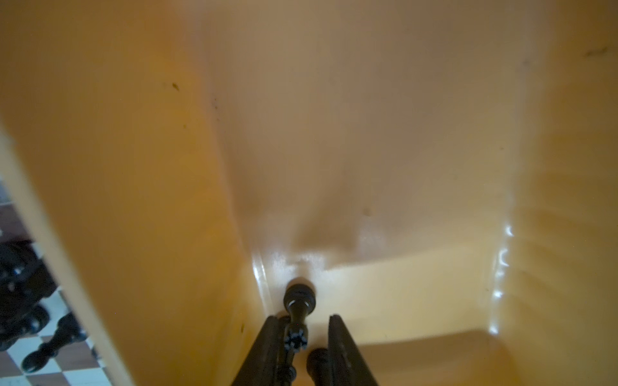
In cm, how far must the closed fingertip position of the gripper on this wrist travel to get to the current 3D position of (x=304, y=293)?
2.2

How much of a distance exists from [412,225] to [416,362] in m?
0.09

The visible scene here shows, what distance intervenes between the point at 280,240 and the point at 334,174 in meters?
0.04

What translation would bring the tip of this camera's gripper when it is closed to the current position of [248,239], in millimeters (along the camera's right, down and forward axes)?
(-27, -33, 15)

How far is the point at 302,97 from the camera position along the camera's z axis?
90 mm

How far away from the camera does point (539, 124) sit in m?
0.09

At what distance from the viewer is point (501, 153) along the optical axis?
0.10 m

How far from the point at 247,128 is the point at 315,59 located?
3.8cm

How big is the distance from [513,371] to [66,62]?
0.21 meters

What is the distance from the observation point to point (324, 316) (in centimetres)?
12.5

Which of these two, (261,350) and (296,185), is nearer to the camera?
(261,350)

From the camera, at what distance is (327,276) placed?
11.6 centimetres

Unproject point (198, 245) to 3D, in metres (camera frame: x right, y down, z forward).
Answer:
(-0.041, 0.015, 0.084)

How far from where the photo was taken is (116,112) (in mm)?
57

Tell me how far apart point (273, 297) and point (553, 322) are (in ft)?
0.43

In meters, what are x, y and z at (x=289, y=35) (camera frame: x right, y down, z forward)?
(-0.005, -0.061, 0.084)

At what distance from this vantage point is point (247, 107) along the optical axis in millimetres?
92

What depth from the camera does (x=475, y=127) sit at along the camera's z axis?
9.2 centimetres

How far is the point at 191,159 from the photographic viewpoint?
0.08 m

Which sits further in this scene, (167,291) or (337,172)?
(337,172)

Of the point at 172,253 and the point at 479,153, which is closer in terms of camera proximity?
the point at 172,253

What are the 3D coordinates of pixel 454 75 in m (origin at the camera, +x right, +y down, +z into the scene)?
(0.061, -0.048, 0.087)

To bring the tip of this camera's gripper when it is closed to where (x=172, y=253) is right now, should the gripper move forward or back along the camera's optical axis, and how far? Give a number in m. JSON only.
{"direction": "back", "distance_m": 0.024}

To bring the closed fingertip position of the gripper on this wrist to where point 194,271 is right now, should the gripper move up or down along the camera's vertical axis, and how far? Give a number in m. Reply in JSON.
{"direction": "up", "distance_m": 0.027}
